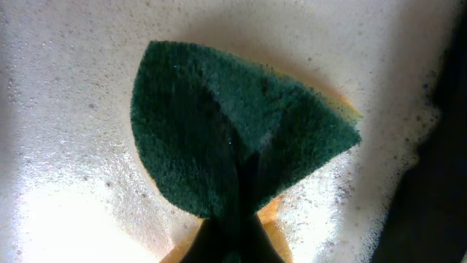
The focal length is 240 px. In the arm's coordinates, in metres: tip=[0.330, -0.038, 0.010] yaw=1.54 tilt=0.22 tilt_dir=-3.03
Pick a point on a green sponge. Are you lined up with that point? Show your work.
Green sponge: at (238, 125)
Going straight down, the gripper lands at: (233, 199)
Offset right in the picture ≈ 0.002 m
Offset up in the picture ≈ 0.037 m
Picture right, in the arm's axes = (cos(yaw), sin(yaw)) = (cos(1.54), sin(1.54)) = (0.031, 1.000)
Picture up, in the arm's axes = (-sin(yaw), cos(yaw)) = (-1.000, 0.031)
Move = offset right × picture right + offset up × picture up = 0.002 × (0.031, 1.000) + 0.037 × (-1.000, 0.031) = (-0.037, 0.003) m
New position = tip + move = (0.330, -0.038) + (-0.037, 0.003) = (0.293, -0.035) m
Length of the move = √((-0.037)² + 0.003²) = 0.037 m
Lined up (within 0.02 m)? 0.037 ≥ 0.02, so no
